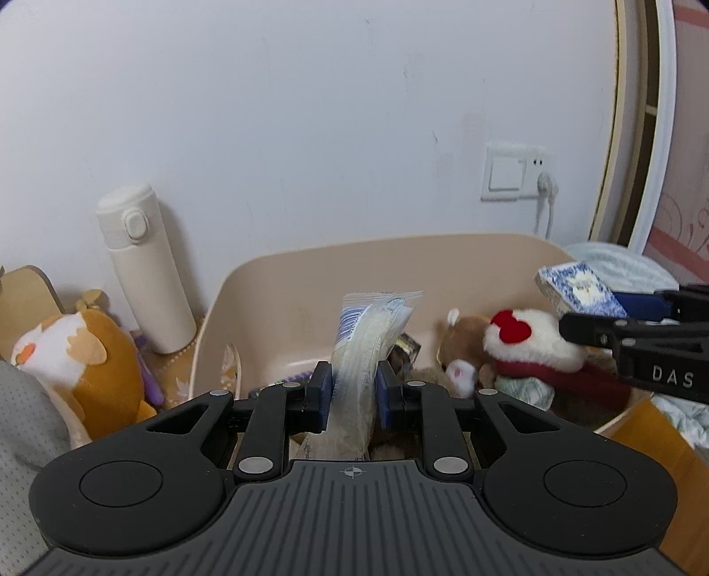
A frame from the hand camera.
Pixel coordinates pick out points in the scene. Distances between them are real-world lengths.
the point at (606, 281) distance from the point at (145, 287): 600 mm
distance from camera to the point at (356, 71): 303 mm
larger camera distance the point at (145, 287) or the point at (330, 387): the point at (145, 287)
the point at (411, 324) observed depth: 325 mm
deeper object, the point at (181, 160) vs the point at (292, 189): the point at (292, 189)
